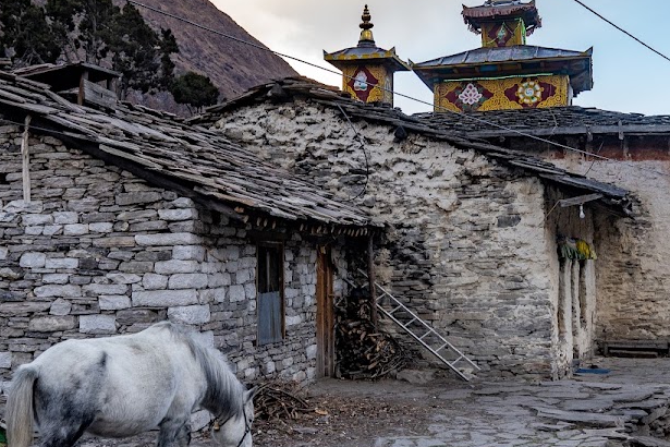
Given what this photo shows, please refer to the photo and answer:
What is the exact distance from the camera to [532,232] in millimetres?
11487

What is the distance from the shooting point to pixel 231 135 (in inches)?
543

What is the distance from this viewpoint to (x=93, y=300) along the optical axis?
839 cm

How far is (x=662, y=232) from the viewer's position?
48.7 feet

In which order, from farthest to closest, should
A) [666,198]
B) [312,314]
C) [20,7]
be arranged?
1. [20,7]
2. [666,198]
3. [312,314]

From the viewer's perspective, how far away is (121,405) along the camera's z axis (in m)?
5.40

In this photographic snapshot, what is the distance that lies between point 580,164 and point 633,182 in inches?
46.0

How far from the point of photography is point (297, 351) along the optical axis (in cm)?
1088

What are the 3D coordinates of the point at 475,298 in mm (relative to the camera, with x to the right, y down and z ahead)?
(2270, 1201, 11876)

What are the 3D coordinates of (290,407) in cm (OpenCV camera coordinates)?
(-51, 219, 905)

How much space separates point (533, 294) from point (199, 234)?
5.59 meters

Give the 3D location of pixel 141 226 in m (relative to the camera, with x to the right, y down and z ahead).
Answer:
(-2.06, 0.03, 8.37)

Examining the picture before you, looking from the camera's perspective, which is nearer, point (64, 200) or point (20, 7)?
point (64, 200)

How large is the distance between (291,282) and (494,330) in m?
3.42

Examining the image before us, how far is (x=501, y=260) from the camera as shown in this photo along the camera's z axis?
11.7 m

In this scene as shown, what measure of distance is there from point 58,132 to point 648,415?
7677 mm

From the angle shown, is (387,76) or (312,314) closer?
(312,314)

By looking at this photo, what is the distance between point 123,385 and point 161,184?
333 cm

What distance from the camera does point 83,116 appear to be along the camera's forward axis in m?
9.17

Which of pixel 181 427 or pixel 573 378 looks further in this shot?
pixel 573 378

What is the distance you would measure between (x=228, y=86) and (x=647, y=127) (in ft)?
231

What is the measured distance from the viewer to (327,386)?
37.0 ft

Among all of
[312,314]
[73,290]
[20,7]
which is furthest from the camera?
[20,7]
